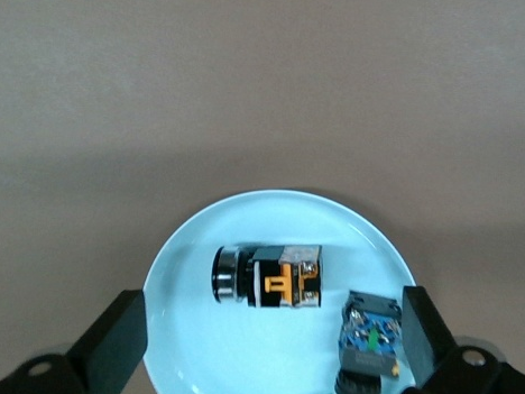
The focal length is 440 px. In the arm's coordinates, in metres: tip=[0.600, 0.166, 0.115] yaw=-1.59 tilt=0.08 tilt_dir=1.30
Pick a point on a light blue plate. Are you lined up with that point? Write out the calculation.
Light blue plate: pixel (212, 349)
Going straight down, the gripper lands at: (303, 214)
Error right in the image: about -0.064 m
Error up in the image: about -0.094 m
Image right, in the arm's axes = (cos(yaw), sin(yaw)) = (cos(-1.59), sin(-1.59)) = (-0.019, -1.000)
Image up, in the arm's axes = (-sin(yaw), cos(yaw)) = (1.000, -0.019)
Move = error right * image right + error up * image up = -0.064 * (-0.019, -1.000) + (-0.094) * (1.000, -0.019) = (-0.093, 0.066) m
Target = tip + move = (0.600, 0.166) + (-0.093, 0.066) = (0.507, 0.232) m
Distance to move = sqrt((-0.093)^2 + 0.066^2) = 0.114 m
Lined up (within 0.02 m)? 0.114 >= 0.02, so no
